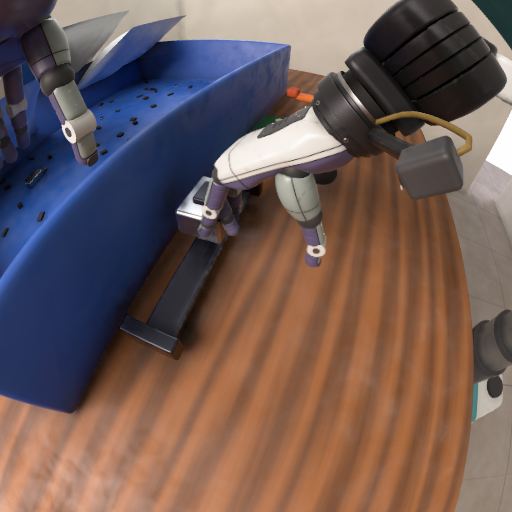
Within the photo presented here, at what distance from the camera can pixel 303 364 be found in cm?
27.5

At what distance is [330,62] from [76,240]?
6.428ft

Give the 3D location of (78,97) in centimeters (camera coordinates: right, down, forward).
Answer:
(-10.5, -9.3, 11.3)

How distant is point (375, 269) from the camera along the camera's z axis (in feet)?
1.17

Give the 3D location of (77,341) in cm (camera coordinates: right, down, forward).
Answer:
(-17.7, 8.5, 21.4)

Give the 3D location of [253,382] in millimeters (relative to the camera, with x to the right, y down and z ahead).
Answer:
(-3, 134, 261)

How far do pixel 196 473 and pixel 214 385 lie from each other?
10.0 cm

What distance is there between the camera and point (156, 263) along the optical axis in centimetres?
34.5

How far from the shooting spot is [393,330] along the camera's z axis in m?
0.30

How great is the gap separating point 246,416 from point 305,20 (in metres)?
2.05

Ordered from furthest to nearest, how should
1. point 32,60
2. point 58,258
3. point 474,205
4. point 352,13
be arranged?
point 474,205
point 352,13
point 58,258
point 32,60

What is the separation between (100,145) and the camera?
1.676ft

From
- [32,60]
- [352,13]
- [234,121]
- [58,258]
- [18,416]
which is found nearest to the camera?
[32,60]

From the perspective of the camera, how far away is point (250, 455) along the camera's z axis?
0.701ft

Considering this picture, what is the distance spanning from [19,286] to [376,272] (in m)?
0.40

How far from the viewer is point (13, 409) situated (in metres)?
0.20

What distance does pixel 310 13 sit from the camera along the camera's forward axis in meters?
1.22

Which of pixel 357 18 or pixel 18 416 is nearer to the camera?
pixel 18 416

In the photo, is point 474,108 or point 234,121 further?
point 234,121

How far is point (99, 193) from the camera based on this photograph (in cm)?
20.2

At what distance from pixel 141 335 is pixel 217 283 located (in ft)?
0.40

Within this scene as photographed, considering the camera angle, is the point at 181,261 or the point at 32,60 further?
the point at 181,261

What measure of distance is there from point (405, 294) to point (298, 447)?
9.65 inches
